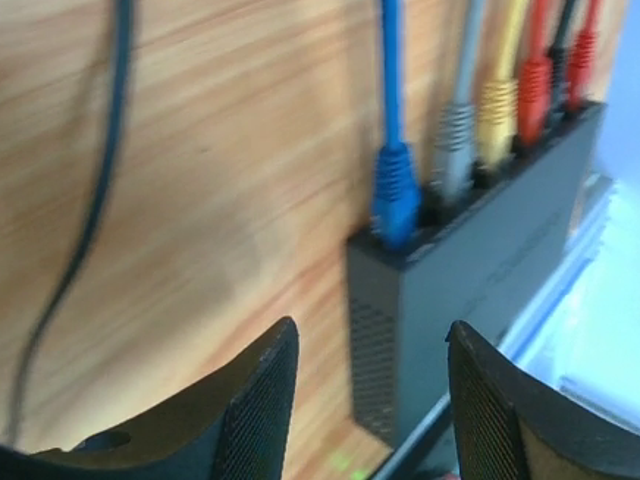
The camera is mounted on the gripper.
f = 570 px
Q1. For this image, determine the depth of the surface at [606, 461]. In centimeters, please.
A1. 6.3 cm

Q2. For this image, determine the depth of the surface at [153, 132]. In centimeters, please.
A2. 12.0 cm

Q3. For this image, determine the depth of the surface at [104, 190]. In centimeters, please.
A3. 11.7 cm

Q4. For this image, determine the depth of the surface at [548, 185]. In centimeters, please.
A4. 24.2 cm

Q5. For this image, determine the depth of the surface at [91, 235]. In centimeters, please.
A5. 11.9 cm

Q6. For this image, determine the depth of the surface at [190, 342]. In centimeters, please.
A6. 15.3 cm

